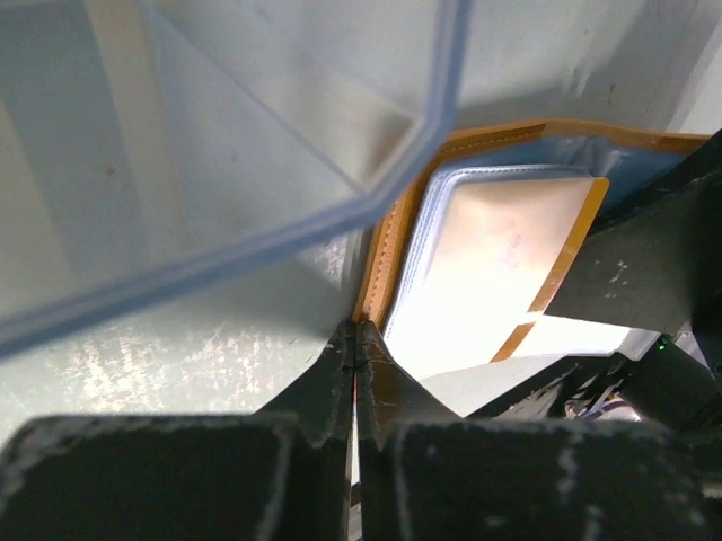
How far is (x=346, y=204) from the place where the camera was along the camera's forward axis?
11.8 cm

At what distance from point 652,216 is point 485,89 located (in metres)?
0.067

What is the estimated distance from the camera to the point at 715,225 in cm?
14.5

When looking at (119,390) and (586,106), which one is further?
(586,106)

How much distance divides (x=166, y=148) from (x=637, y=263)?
14.5 cm

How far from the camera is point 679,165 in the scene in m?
0.147

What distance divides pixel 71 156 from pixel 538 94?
0.117 m

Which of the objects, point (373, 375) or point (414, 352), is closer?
point (373, 375)

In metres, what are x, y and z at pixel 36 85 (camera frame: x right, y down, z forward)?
(-0.046, -0.026, 0.069)

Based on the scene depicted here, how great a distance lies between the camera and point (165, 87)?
7.9cm

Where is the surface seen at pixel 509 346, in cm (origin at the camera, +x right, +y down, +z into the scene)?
(5.7, 2.9, 18.5)

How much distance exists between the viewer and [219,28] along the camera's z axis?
0.257ft

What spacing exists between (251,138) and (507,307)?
0.358 ft

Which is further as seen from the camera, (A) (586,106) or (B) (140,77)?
(A) (586,106)

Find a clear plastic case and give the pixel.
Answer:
(218, 169)

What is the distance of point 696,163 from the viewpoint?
14.1cm

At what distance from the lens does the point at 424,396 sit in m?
0.088

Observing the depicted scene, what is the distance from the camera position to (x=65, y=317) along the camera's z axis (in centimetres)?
9.3
